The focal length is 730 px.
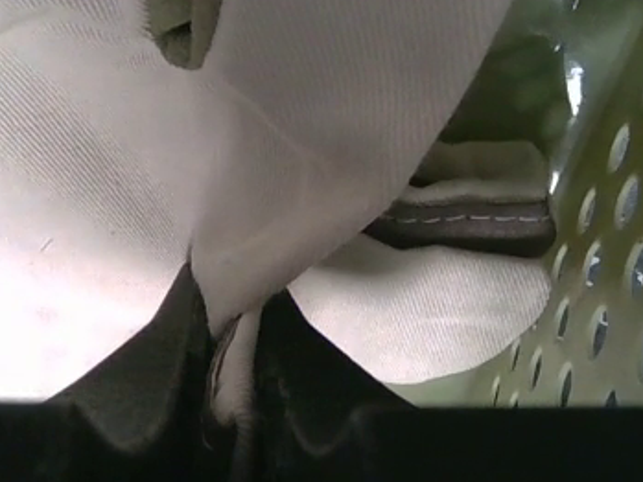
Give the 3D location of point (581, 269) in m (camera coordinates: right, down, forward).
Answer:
(0.047, 0.005, 0.139)

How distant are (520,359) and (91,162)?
10.2cm

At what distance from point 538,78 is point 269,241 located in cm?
6.8

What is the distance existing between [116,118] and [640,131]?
0.086m

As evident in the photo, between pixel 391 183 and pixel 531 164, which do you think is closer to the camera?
pixel 391 183

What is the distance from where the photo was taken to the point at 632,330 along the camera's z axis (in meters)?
0.115

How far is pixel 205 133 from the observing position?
11.2cm

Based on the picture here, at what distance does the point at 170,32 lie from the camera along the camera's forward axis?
0.099m

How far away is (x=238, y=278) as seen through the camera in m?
0.111

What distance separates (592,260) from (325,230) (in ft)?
0.191

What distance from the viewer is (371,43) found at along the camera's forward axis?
87 millimetres

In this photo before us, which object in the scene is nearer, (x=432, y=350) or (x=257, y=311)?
(x=257, y=311)

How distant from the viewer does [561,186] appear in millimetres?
156

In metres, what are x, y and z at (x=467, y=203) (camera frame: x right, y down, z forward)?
(0.027, -0.007, 0.140)

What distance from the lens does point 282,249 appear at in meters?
0.104

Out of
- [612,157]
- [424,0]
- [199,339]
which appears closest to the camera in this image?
[424,0]

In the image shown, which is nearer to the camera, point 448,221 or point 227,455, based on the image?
point 227,455

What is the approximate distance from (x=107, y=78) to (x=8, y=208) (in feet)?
0.142

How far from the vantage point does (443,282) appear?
14.6 centimetres

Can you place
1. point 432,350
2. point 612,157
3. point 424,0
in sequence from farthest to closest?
point 432,350 > point 612,157 > point 424,0

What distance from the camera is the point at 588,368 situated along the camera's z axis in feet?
0.423

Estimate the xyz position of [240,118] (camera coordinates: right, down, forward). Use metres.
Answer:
(-0.012, -0.018, 0.103)
